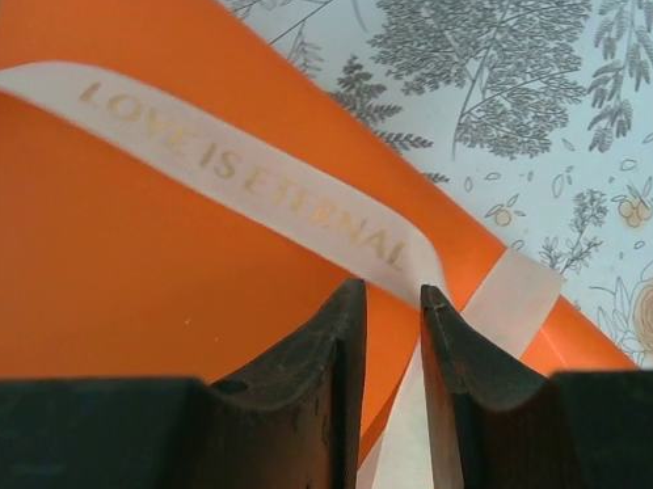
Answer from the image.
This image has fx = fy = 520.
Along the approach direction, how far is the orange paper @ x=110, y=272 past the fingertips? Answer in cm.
1.5 cm
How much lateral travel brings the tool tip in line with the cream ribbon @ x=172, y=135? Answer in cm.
7.3 cm to the left
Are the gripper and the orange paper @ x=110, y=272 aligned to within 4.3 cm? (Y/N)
N
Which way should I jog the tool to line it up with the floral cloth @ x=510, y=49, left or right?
right
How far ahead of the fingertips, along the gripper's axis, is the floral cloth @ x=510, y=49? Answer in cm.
14.4 cm
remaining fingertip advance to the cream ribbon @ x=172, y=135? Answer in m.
0.049 m
